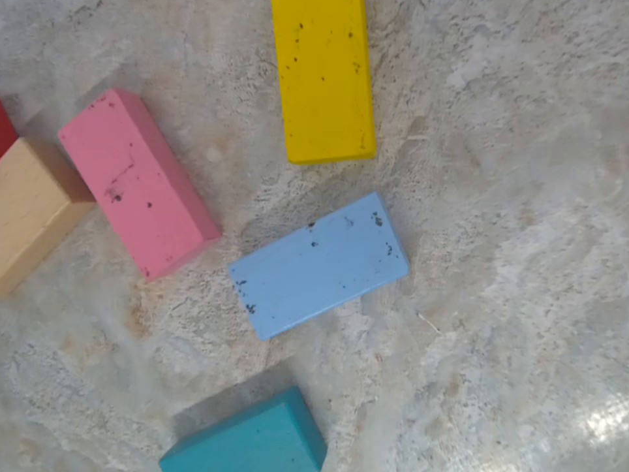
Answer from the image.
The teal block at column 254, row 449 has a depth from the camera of 0.169 m.
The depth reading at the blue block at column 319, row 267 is 0.157 m.
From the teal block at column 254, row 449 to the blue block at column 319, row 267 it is 0.071 m.
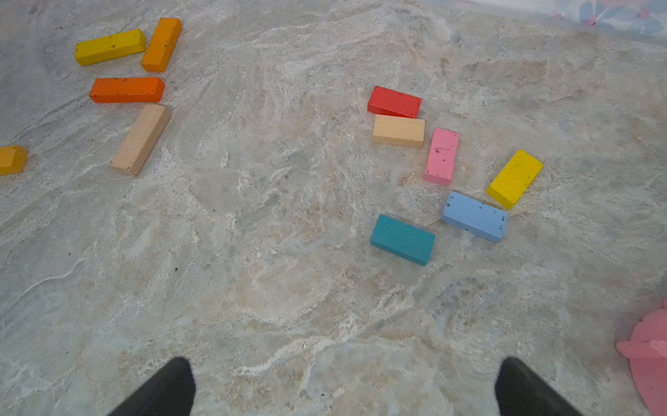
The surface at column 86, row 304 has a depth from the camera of 0.342 m.
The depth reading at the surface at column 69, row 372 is 0.319 m.
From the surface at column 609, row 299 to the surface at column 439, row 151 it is 0.212 m.
